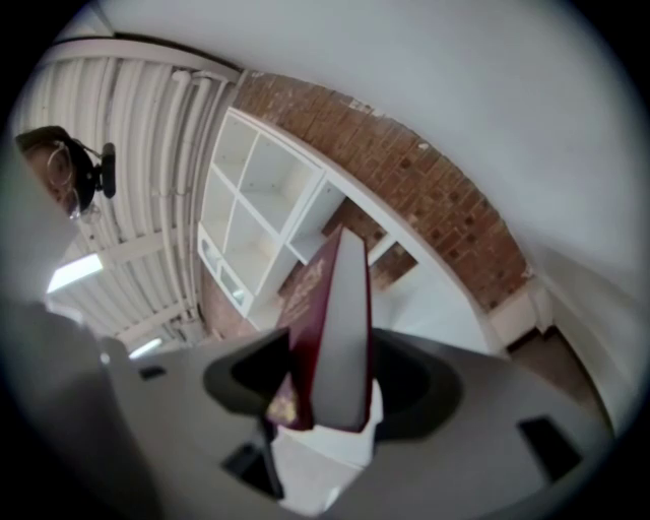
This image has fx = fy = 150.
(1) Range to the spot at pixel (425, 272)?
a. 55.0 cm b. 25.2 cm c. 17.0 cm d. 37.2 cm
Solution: a
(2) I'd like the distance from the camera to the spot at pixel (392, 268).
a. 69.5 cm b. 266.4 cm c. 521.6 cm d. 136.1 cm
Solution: a
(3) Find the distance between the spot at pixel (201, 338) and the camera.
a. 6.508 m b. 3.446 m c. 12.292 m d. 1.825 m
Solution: b
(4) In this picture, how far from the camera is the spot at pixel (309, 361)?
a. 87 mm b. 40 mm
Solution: a
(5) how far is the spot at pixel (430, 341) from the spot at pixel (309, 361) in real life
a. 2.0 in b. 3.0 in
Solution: b
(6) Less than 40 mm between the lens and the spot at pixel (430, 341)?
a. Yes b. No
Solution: b
